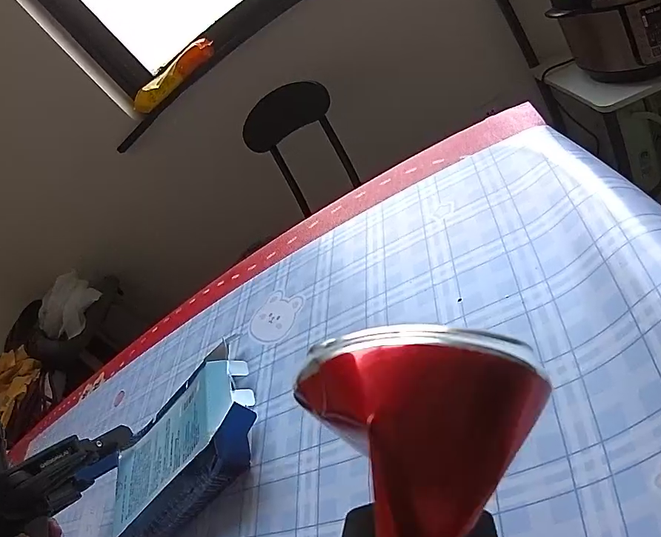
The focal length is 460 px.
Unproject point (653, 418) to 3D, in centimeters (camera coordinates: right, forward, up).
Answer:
(12.3, 13.6, -5.4)

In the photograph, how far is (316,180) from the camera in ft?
4.270

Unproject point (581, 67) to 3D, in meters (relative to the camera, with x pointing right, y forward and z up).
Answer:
(0.553, 0.886, 0.504)

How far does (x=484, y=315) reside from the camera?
0.240 m

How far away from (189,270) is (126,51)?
72.6 centimetres

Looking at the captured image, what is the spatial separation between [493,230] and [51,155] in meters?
1.329

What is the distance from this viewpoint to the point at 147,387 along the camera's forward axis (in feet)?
1.586

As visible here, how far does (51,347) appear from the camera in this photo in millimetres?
1147

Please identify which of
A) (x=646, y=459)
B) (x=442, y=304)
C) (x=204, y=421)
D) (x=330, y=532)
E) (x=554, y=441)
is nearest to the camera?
(x=646, y=459)

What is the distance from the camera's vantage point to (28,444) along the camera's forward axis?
0.785 meters

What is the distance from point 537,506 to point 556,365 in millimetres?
68

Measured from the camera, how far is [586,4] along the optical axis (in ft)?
2.325

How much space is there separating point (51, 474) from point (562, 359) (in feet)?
1.150

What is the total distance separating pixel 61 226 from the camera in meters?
1.283

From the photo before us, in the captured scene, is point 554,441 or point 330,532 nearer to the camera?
point 554,441

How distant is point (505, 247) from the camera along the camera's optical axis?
0.266m

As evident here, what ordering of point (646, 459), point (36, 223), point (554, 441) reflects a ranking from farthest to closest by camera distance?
1. point (36, 223)
2. point (554, 441)
3. point (646, 459)

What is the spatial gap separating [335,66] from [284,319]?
938 millimetres

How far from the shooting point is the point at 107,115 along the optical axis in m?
1.120

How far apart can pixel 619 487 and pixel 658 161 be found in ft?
4.120

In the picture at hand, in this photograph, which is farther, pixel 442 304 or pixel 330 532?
pixel 442 304

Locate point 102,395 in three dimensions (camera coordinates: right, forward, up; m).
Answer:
(-0.334, 0.581, -0.163)

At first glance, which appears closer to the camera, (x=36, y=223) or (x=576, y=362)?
(x=576, y=362)
